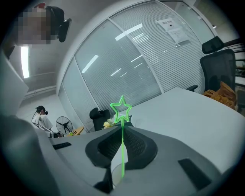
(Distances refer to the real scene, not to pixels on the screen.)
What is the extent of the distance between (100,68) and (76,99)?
1108 millimetres

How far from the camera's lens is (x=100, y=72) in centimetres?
86.3

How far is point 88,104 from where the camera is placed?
1.16 meters

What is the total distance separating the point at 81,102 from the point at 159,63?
1679 millimetres

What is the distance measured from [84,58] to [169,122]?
149.0 centimetres

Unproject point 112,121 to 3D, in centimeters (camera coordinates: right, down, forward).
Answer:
(-10.9, 24.7, 56.6)

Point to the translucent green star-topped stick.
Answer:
(122, 138)

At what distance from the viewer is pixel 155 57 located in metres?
0.58

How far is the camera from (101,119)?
0.88 m

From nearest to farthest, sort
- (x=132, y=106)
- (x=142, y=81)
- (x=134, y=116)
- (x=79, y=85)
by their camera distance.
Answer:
(x=134, y=116)
(x=142, y=81)
(x=132, y=106)
(x=79, y=85)

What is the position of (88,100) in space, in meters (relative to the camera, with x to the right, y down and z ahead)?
(-0.738, 0.053, 1.120)

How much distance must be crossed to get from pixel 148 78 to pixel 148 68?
122 millimetres

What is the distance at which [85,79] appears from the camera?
996mm

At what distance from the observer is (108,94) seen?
0.93 metres

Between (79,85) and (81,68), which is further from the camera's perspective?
(79,85)

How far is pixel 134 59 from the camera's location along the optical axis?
26.18 inches

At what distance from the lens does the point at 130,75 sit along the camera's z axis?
29.60 inches

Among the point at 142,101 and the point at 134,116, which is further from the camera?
the point at 142,101
